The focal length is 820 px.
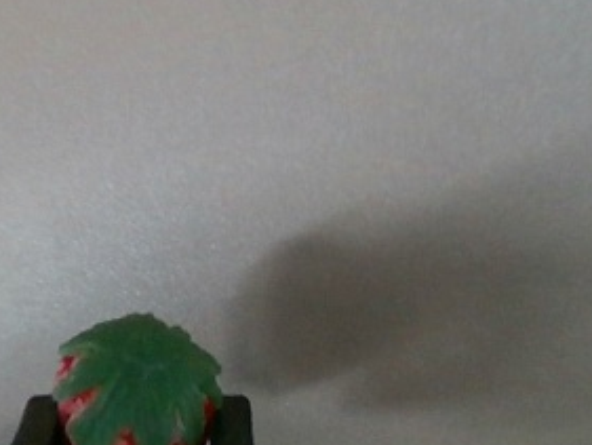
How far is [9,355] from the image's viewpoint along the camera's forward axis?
0.213 m

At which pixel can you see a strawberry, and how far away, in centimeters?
(137,418), 14.3 centimeters

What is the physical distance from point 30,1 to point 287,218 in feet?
0.279

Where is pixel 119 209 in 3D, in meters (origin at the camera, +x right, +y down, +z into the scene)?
(-0.044, -0.003, 0.199)

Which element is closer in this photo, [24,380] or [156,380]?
[156,380]

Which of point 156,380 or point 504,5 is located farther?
point 504,5

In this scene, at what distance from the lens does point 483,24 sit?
0.173 metres

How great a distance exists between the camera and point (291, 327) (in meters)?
0.193

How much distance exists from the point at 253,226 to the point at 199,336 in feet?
0.100

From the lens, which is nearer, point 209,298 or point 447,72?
point 447,72

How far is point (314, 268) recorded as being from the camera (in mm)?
189

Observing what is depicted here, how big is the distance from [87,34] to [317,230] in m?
0.074

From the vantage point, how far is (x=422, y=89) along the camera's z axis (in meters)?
0.178

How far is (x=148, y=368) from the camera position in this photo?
0.147 m

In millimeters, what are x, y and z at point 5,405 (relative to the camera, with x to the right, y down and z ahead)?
(-78, 49, 216)

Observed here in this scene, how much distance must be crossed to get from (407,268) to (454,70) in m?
0.044

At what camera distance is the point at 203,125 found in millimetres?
190

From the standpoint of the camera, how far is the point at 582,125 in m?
0.172
